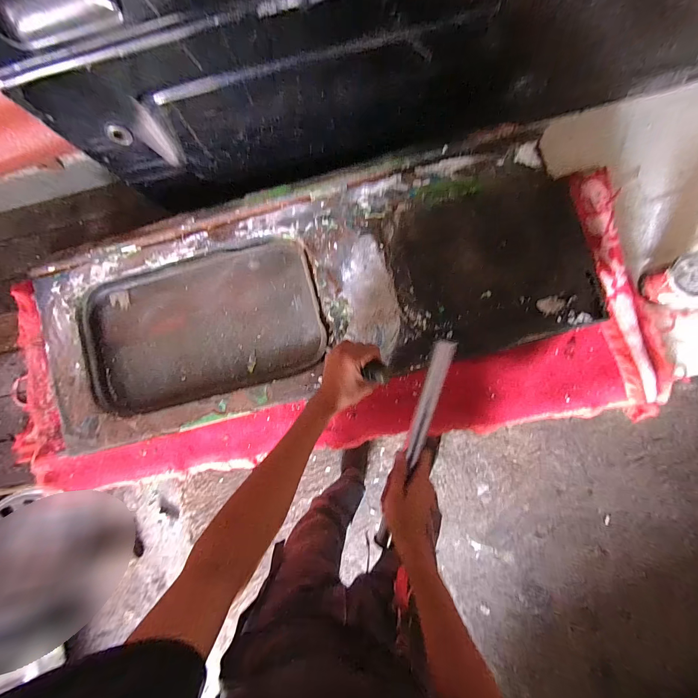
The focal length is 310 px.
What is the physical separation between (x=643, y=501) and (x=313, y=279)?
4.851 ft

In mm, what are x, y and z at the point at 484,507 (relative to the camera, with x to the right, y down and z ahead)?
(522, 613, 1201)

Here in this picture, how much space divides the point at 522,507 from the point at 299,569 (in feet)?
3.178

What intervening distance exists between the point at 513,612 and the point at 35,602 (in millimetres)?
1729

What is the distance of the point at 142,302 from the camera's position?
23.75 inches

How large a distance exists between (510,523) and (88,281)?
4.893ft

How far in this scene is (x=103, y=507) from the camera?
1.349 meters

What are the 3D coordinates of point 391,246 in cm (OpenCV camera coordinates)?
(7.8, -18.6, 56.5)

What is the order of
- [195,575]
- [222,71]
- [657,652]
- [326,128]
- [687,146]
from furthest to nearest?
[657,652] > [687,146] > [326,128] > [222,71] > [195,575]

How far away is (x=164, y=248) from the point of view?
1.914 feet

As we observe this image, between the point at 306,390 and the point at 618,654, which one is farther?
the point at 618,654

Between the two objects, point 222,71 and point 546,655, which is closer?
point 222,71

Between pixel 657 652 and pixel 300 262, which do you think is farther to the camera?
pixel 657 652

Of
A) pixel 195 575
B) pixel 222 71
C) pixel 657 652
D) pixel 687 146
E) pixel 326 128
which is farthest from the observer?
pixel 657 652

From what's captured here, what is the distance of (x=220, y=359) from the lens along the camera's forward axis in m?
0.588

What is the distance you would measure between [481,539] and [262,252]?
4.205 feet

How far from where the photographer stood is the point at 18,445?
0.648m

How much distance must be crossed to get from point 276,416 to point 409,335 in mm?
304

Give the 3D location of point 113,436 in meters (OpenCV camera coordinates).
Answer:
(-0.435, 0.162, 0.576)

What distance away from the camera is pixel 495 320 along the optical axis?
54.7 centimetres

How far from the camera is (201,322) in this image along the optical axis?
0.597m

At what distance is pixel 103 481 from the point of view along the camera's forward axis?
0.648 metres

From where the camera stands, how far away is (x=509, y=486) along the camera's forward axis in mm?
1204
